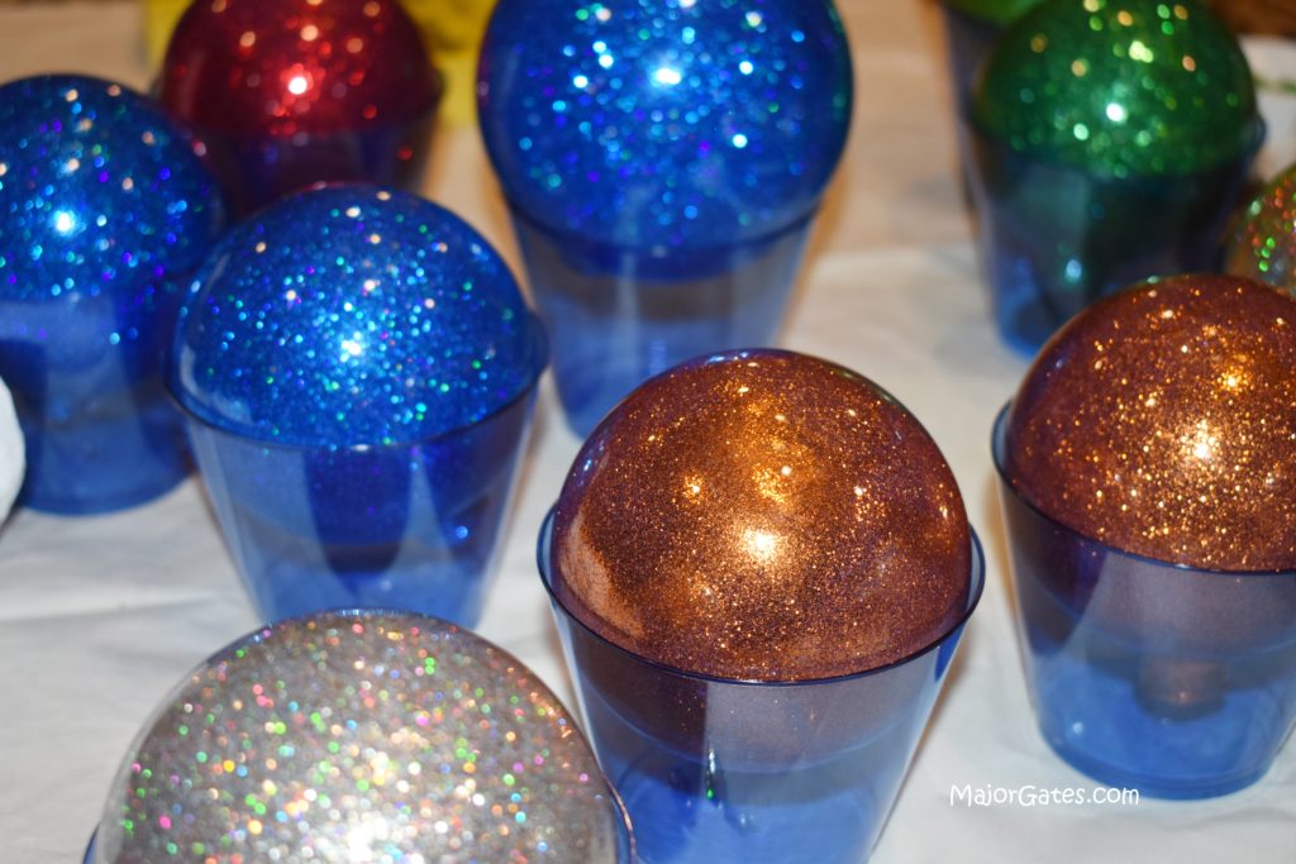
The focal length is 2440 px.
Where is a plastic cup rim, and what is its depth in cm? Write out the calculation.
Location: (768, 683)
Edge pixels: (551, 601), (959, 629)
Span in pixels = √((959 - 551)² + (629 - 601)²) = 409 px
Actual span ≈ 7.8 cm
Distance from the camera = focal length · actual span / span in pixels = 2440 · 7.8 / 409 = 46.5 cm
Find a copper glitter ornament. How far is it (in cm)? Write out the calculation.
Location: (762, 525)
Edge pixels: (556, 509), (968, 536)
Span in pixels = √((968 - 556)² + (536 - 509)²) = 413 px
Actual span ≈ 7.5 cm
Distance from the camera = focal length · actual span / span in pixels = 2440 · 7.5 / 413 = 44.3 cm
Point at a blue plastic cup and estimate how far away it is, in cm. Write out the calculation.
Location: (367, 518)
Edge pixels: (219, 520), (504, 509)
Span in pixels = √((504 - 219)² + (520 - 509)²) = 285 px
Actual span ≈ 6.1 cm
Distance from the camera = focal length · actual span / span in pixels = 2440 · 6.1 / 285 = 52.2 cm
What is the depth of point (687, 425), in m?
0.446
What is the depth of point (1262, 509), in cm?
45.9
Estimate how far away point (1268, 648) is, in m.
0.475
